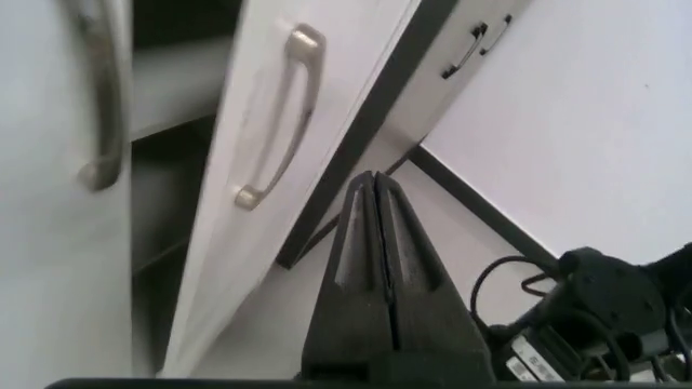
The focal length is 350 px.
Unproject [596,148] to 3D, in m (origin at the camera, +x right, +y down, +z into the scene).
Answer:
(0.669, -0.132, 0.907)

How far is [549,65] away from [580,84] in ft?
0.29

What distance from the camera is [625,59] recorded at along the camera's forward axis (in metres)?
0.79

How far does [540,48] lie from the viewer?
860 millimetres

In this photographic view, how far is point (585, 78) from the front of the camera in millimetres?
843

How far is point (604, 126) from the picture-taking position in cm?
87.3

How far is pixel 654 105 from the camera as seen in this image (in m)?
0.81

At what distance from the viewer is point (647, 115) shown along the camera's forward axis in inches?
32.29

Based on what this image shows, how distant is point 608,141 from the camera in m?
0.89

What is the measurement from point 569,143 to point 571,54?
229 mm

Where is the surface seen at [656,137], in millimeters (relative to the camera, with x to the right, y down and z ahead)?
(766, -149, 835)

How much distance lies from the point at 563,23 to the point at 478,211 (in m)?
0.57

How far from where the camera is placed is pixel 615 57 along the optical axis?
795 millimetres

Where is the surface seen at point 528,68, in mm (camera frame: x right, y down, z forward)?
(481, -336, 894)

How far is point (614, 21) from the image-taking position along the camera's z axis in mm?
767
